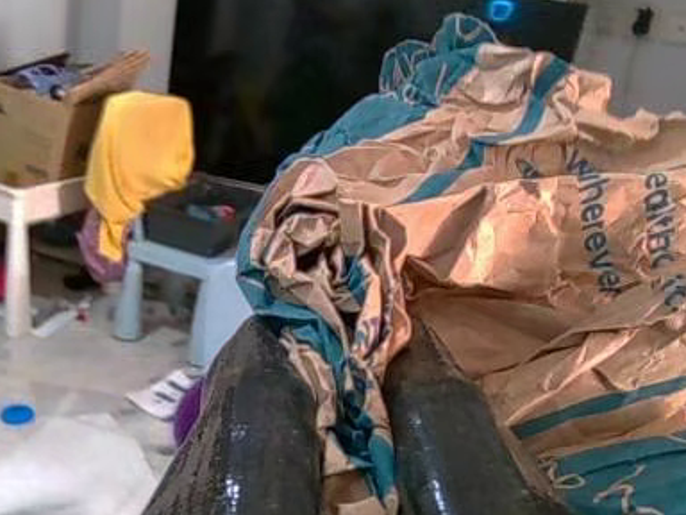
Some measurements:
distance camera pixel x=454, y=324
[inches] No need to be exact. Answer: 5 in
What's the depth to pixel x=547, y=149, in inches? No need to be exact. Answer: 5 in
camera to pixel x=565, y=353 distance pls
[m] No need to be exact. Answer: 0.11 m
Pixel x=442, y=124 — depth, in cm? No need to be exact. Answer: 12 cm
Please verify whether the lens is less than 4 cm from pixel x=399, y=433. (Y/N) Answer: N
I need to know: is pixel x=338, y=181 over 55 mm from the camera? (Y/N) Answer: Y
